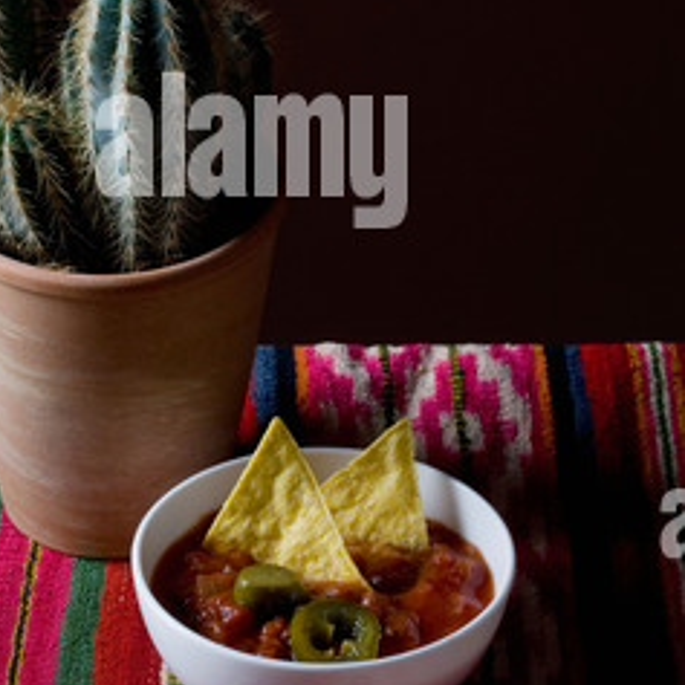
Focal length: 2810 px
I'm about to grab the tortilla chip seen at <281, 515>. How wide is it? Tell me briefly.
Around 2.0 inches across.
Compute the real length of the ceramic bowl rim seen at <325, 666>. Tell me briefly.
About 5.1 inches.
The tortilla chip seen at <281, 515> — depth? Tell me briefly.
It's roughly 40.3 inches from the lens.
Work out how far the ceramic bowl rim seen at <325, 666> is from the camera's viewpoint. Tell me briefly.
Looks like 37.3 inches.
